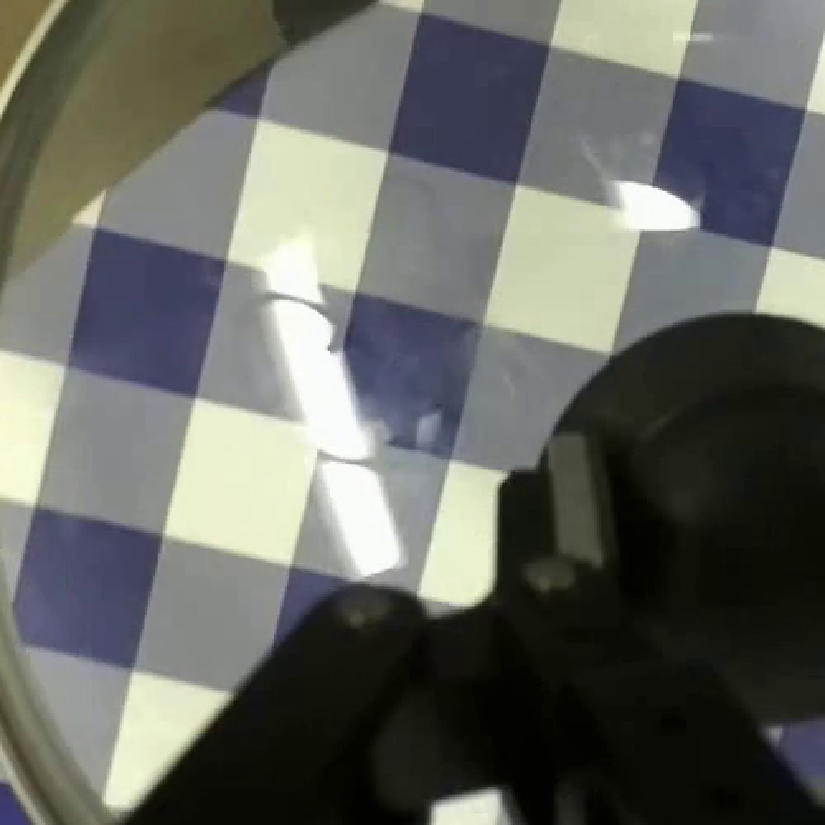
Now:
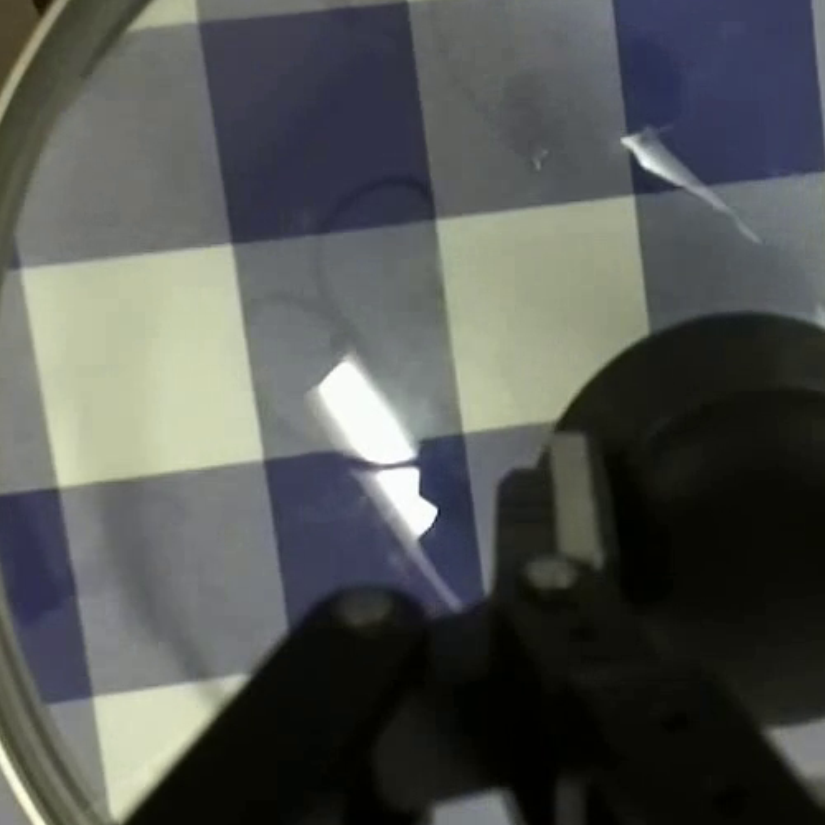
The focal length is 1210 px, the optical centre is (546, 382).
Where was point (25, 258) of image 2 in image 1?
[265, 110]
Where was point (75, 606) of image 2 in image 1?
[209, 333]
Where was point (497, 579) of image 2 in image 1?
on the gripper
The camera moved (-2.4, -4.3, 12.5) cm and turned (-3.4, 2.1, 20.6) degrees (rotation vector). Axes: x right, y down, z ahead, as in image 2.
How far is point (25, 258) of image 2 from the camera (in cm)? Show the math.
Same point in image 1: (265, 110)
Lens distortion: small
Corrected for the turn = (265, 110) rotated by (3.4, -2.1, -20.6) degrees = (122, 160)
Parallax in y = 160 - 258 = -98 px
Pixels from centre = 160 - 382 = -222 px
Depth = (focal length * move down - pixels from centre * move ahead) / parallax = (1210 * (-4.3) - (-222) * 12.5) / (-98) = (-5203 - (-2775)) / (-98) = -2428 / (-98) = 24.8 cm
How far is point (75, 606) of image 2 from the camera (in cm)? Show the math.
Same point in image 1: (209, 333)
Lens distortion: small
Corrected for the turn = (209, 333) rotated by (3.4, -2.1, -20.6) degrees = (153, 393)
Parallax in y = 393 - 606 = -213 px
Pixels from centre = 393 - 382 = 11 px
Depth = (focal length * move down - pixels from centre * move ahead) / parallax = (1210 * (-4.3) - 11 * 12.5) / (-213) = (-5203 - 137.5) / (-213) = -5340.5 / (-213) = 25.1 cm
